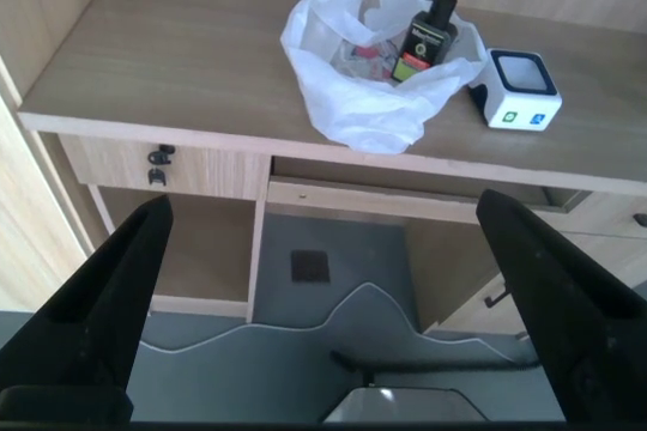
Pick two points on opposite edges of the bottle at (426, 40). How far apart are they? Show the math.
Actual span ≈ 6.0 cm
Edges: (408, 33), (447, 49)
Apparent span = √((447 − 408)² + (49 − 33)²) = 42 px
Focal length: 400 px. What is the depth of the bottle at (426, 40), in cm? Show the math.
Distance from the camera = focal length × actual span ÷ apparent span = 400 × 6.0 ÷ 42 = 57.1 cm
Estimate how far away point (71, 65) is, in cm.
54.3
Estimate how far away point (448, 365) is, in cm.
110.1
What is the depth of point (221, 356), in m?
1.030
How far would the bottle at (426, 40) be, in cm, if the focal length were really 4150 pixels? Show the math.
Distance from the camera = focal length × actual span ÷ apparent span = 4150 × 6.0 ÷ 42 = 592.9 cm
